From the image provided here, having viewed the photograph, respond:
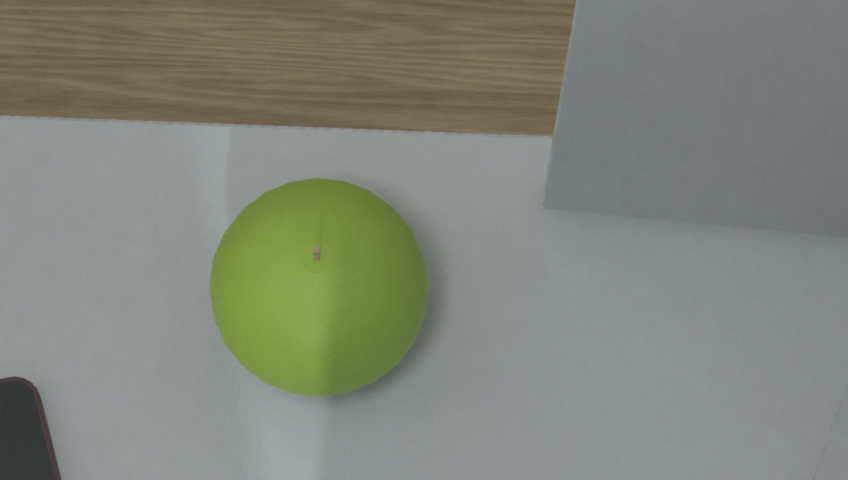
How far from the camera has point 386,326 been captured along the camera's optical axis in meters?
1.066

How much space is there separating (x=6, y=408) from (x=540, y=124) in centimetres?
76.3

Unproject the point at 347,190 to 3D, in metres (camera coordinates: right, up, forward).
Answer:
(-0.029, 0.019, 1.080)

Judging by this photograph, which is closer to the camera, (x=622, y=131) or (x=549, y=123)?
(x=622, y=131)

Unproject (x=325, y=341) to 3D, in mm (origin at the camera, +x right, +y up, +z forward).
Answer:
(-36, -38, 1059)

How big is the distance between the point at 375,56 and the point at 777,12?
91.8 cm

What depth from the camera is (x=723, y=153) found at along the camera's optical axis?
1.062 meters

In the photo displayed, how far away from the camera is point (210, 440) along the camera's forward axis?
3.661 feet

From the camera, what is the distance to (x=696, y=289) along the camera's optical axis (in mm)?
1137

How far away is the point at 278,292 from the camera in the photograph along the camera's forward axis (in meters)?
1.057

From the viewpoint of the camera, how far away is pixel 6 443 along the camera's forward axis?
110.6 centimetres

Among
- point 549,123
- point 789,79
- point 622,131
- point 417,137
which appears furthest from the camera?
point 549,123

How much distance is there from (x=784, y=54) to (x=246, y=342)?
239mm

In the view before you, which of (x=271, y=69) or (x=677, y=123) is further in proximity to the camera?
(x=271, y=69)

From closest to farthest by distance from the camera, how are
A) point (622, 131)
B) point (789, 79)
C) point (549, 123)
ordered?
point (789, 79) → point (622, 131) → point (549, 123)

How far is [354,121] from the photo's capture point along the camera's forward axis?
182.0cm

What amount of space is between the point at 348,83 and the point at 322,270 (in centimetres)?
77.9

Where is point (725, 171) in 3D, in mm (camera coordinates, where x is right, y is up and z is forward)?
(114, 26, 1080)

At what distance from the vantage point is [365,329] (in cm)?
106.2

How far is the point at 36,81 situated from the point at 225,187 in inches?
27.69

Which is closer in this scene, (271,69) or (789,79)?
(789,79)

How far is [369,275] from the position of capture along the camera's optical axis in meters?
1.060

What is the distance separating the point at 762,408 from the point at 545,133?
712 millimetres
